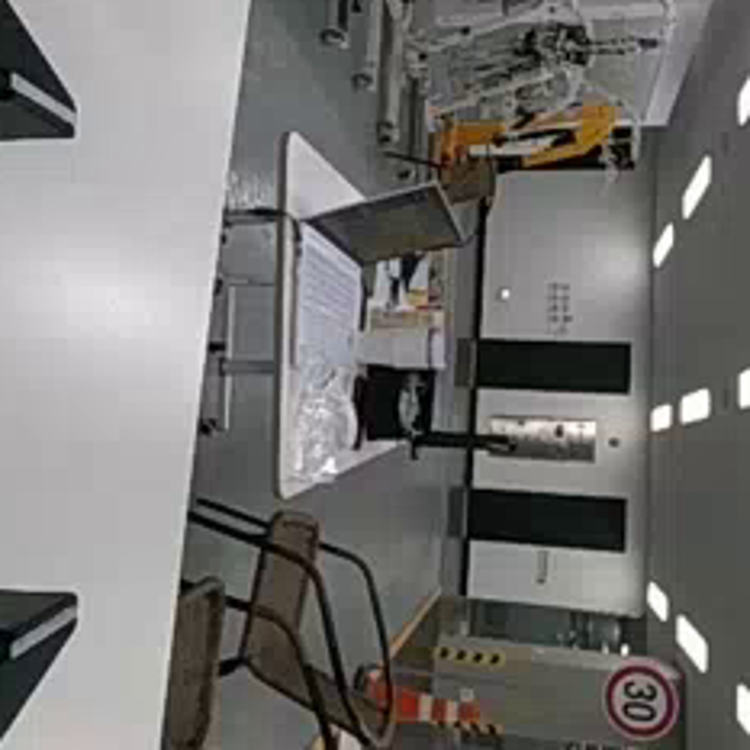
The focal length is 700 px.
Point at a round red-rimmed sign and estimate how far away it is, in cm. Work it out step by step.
Pixel: (642, 706)
Opposite edges: (606, 700), (677, 700)
Span in pixels = 677 - 606 = 71 px
Physical span ≈ 43.2 cm
Distance = focal length × physical span / span in pixels = 700 × 43.2 / 71 = 425.9 cm
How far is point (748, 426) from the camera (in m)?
5.551
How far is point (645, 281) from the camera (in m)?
10.525
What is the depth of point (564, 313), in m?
10.768
